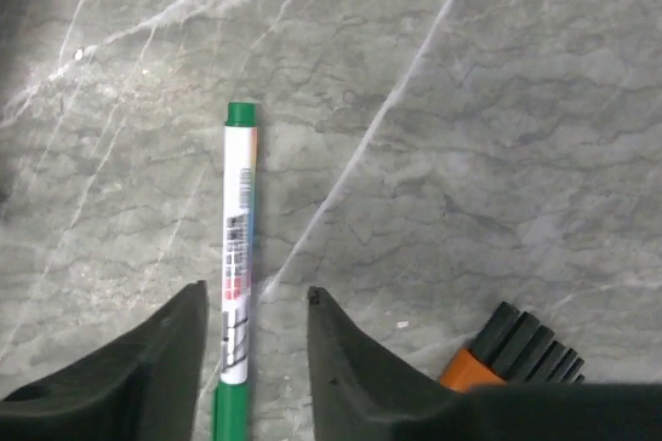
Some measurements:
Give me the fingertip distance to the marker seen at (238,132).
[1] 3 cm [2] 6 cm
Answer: 2
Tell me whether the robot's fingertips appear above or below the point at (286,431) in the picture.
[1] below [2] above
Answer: 2
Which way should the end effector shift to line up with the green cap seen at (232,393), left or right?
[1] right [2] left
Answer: 2
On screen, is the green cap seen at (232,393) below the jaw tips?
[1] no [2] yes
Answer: 2
